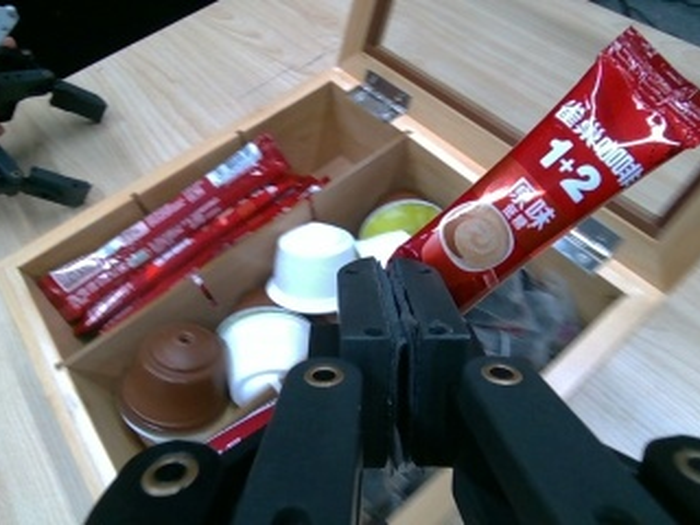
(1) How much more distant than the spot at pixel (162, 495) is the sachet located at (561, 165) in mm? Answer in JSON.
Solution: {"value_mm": 43}
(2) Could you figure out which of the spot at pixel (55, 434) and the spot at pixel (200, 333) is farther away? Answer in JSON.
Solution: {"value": "spot at pixel (55, 434)"}
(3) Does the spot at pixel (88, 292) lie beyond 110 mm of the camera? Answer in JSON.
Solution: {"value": true}
